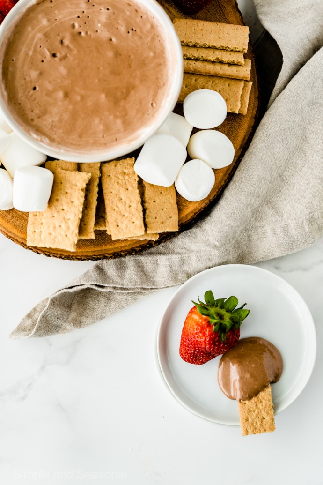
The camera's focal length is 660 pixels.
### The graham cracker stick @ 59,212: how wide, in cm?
3.6 centimeters wide.

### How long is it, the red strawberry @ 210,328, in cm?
My estimate is 6.3 centimeters.

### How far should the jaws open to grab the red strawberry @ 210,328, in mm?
Around 44 millimeters across.

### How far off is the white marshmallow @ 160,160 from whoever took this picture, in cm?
48.9 centimeters or so.

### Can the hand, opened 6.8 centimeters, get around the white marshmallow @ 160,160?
yes

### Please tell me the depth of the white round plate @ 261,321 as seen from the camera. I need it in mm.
Roughly 550 millimeters.

